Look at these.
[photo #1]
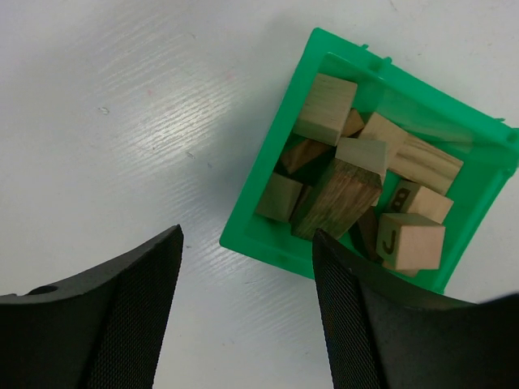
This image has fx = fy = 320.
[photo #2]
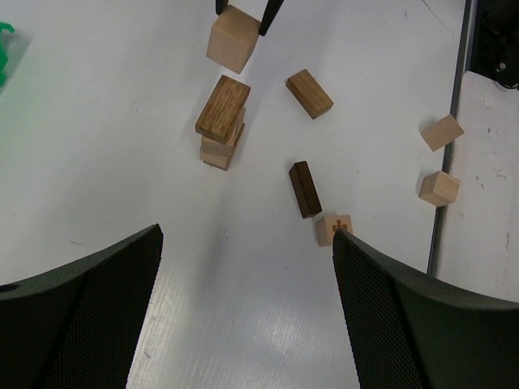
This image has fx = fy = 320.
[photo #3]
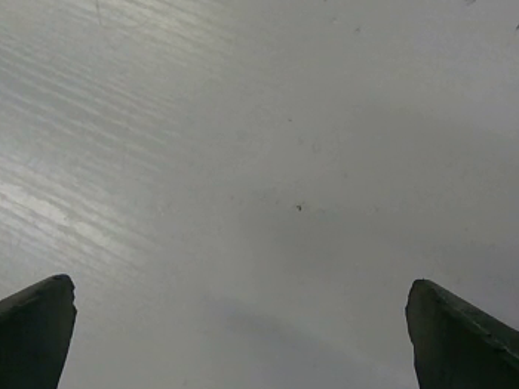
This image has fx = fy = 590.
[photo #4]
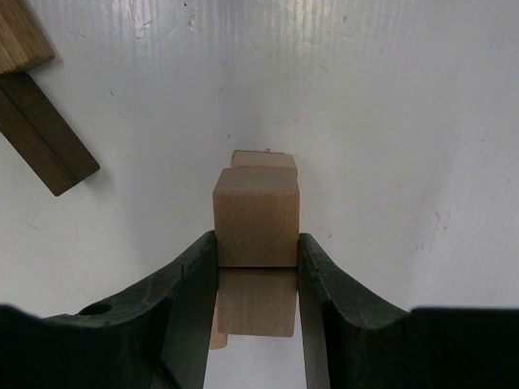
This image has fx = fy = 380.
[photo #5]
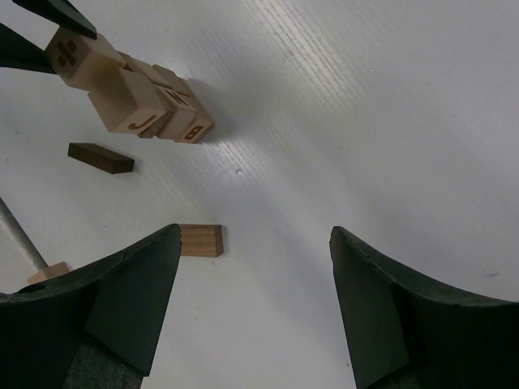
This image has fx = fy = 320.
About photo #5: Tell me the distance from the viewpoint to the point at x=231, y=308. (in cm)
33.2
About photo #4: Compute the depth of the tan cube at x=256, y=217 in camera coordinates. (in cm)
13.4
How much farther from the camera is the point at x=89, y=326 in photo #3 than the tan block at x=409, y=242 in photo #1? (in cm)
4.2
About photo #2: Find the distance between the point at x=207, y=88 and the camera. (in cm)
39.1
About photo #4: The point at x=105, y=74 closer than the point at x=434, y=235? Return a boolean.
True
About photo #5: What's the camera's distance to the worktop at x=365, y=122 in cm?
27.1
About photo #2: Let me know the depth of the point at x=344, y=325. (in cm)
34.2
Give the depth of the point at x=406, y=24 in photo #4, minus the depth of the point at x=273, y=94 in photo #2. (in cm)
-21.3
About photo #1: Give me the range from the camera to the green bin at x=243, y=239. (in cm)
17.0
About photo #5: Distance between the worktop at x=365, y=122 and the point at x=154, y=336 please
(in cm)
22.8
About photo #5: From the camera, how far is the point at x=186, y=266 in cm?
34.0
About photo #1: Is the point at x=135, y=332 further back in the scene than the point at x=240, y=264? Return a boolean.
False
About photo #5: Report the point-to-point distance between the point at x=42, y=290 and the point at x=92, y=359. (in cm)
2.1
